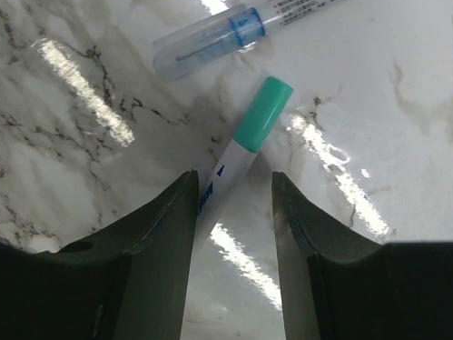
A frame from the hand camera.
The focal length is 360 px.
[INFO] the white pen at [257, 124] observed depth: 144 mm
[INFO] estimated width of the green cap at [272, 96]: 12 mm
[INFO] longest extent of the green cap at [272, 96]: 31 mm
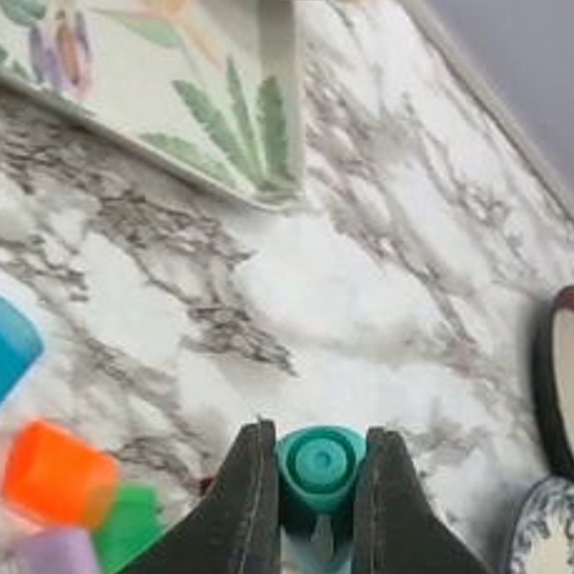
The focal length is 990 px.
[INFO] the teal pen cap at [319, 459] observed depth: 129 mm
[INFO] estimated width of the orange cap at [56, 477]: 32 mm
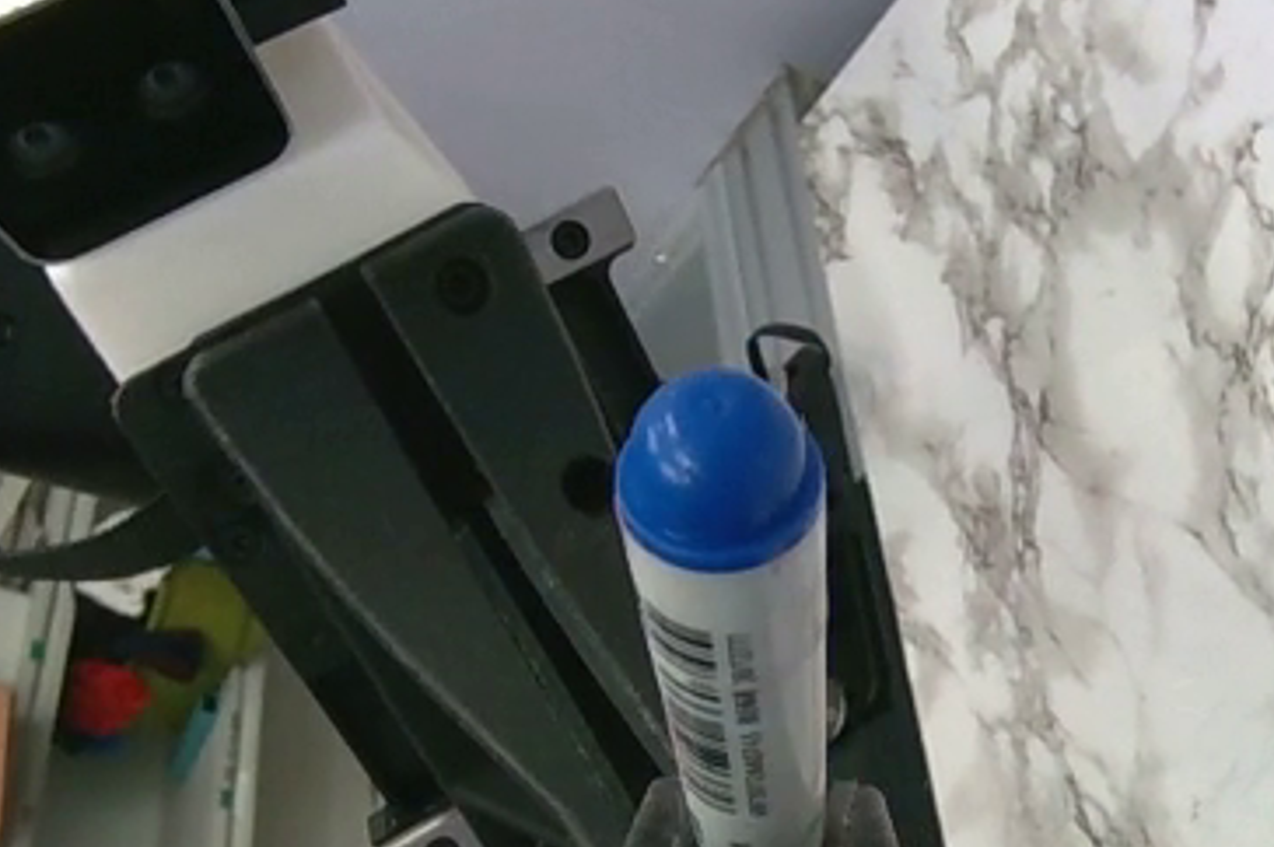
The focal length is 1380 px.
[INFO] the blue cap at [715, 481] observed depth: 82 mm
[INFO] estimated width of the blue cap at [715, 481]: 12 mm
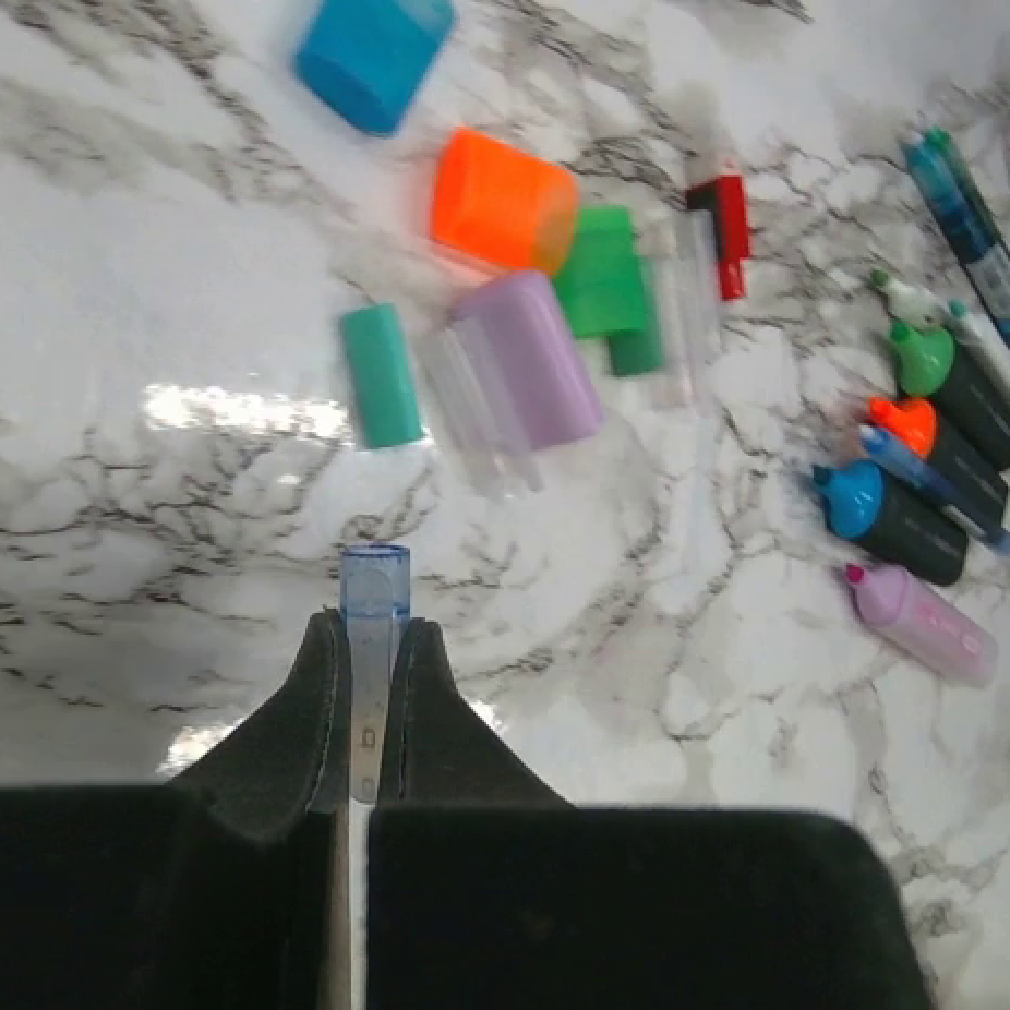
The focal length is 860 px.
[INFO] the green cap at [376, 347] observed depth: 183 mm
